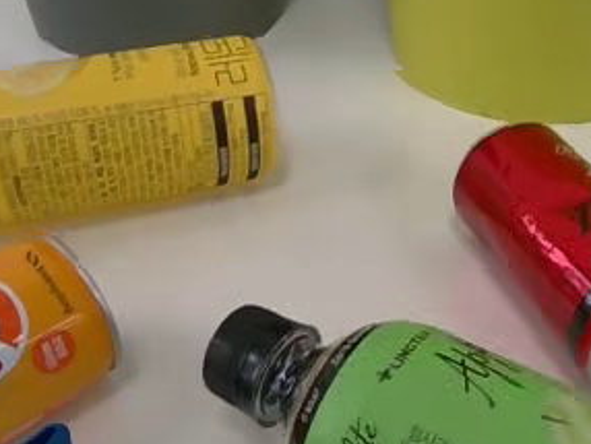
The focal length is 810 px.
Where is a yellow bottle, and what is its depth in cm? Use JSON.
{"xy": [75, 137], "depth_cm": 31.4}
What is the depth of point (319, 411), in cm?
20.6
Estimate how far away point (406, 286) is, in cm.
32.3
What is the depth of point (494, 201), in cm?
30.7
